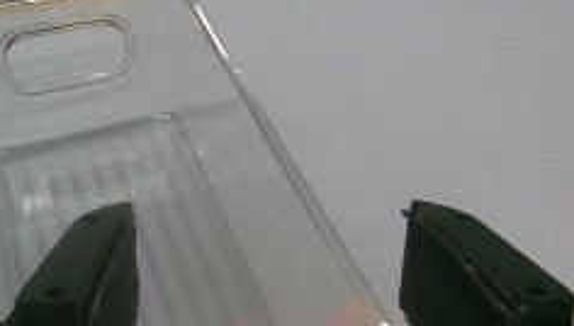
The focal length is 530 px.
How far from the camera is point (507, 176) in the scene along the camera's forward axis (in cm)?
27.2

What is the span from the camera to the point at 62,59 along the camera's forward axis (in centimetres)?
27.5

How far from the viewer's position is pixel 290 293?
210 millimetres

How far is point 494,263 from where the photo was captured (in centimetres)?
8.0

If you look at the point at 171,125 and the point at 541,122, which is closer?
the point at 171,125

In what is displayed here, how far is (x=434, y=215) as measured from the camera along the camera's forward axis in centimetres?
9.6

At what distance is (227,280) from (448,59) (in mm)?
196

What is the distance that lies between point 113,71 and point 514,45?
0.794 ft

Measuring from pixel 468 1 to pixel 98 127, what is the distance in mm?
255

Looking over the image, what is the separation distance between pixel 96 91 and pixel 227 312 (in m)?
0.119

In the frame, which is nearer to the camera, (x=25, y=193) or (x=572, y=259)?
(x=25, y=193)

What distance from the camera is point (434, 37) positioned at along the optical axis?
33.8cm

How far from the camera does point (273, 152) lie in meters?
0.161

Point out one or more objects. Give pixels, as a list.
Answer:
- tray [69, 37]

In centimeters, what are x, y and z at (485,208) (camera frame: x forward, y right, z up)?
(25.6, 9.0, -2.1)

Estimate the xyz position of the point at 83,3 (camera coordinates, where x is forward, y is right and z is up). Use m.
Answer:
(0.203, -0.080, 0.062)

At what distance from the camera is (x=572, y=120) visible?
30.6 cm

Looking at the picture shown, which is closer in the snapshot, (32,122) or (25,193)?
(25,193)
